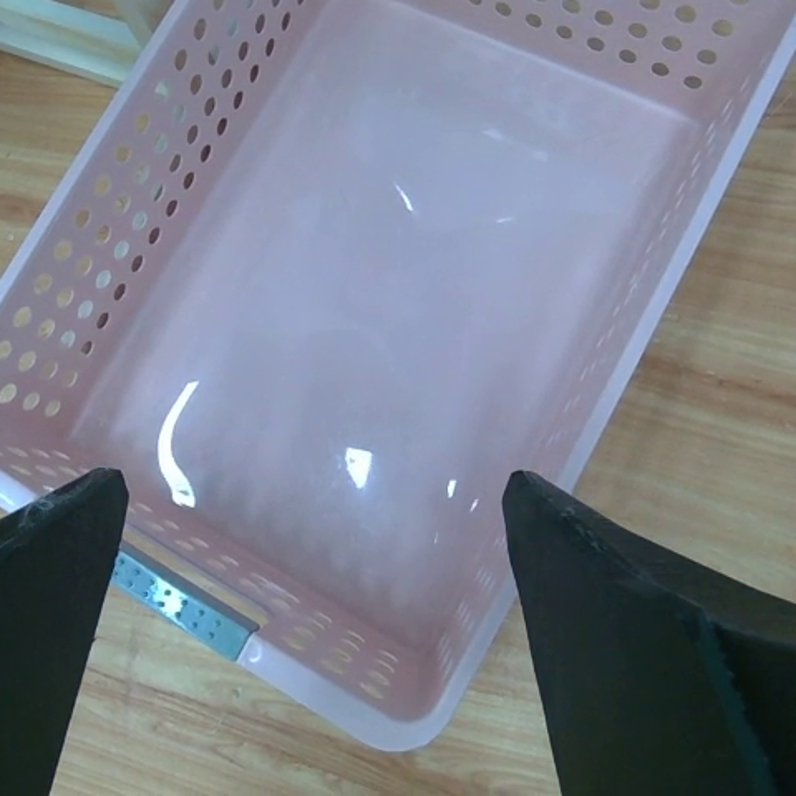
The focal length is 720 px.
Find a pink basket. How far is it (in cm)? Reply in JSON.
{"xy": [320, 315], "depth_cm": 32.5}
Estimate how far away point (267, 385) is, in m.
0.323
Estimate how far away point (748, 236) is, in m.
0.306
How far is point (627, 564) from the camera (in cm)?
9.2
